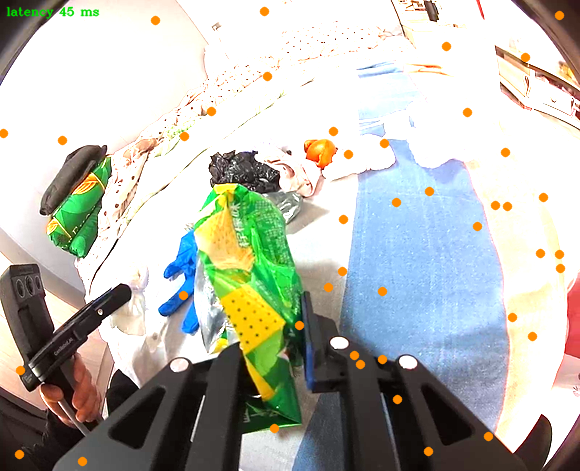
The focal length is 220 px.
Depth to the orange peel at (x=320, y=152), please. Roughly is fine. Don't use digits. eleven inches
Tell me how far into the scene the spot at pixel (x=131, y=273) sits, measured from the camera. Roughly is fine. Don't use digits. seven inches
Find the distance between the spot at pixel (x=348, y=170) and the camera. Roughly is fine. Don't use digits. nine inches
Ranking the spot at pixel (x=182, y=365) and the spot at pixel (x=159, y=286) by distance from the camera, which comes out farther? the spot at pixel (x=159, y=286)
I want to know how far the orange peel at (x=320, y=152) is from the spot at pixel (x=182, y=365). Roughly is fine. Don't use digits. eleven inches
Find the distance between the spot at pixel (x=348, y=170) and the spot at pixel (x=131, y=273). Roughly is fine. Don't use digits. ten inches
